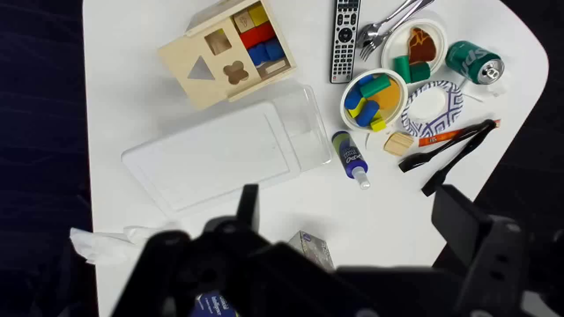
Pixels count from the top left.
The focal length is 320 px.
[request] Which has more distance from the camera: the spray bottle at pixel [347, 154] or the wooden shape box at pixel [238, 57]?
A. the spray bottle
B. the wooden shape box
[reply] A. the spray bottle
